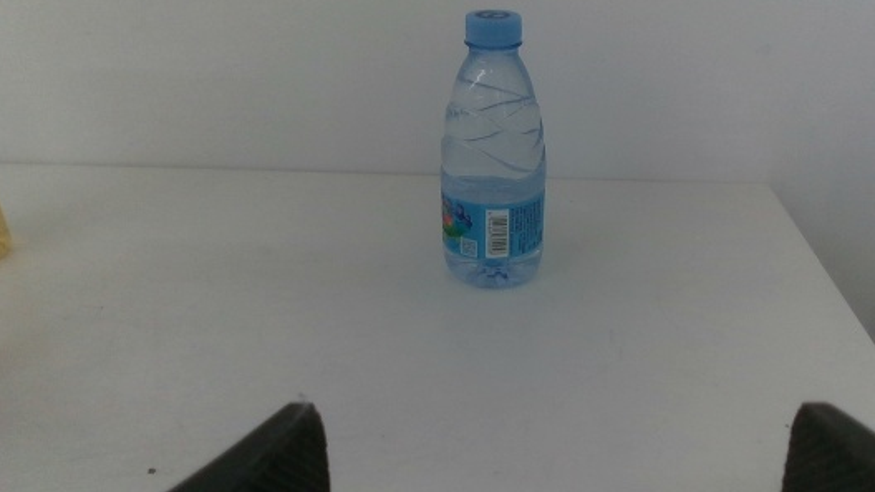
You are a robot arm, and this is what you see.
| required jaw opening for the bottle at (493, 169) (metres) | 0.063 |
